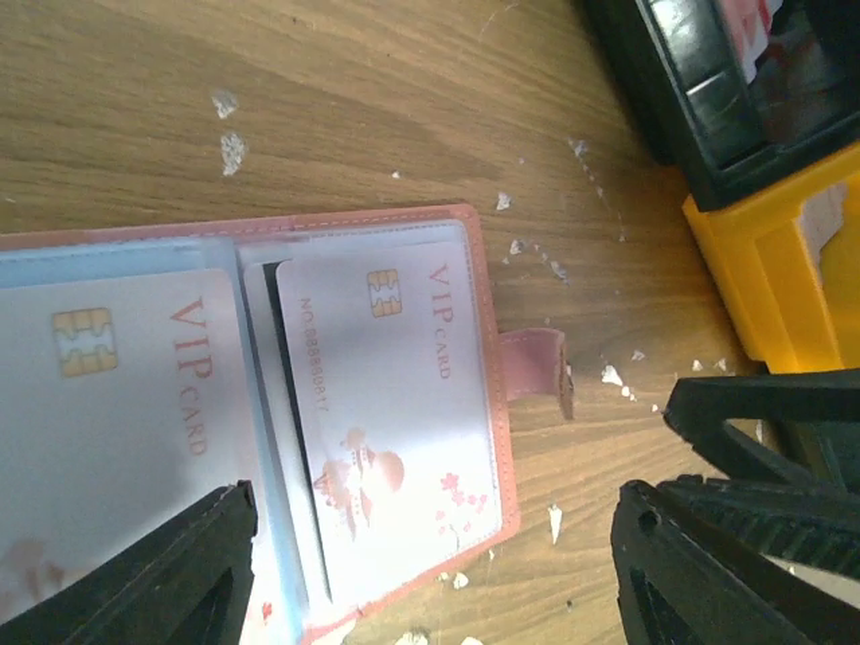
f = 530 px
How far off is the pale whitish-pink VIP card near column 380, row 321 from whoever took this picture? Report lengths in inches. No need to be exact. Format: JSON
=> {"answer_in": 5}
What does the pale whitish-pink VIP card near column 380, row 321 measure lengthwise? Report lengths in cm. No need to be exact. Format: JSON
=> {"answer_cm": 9}
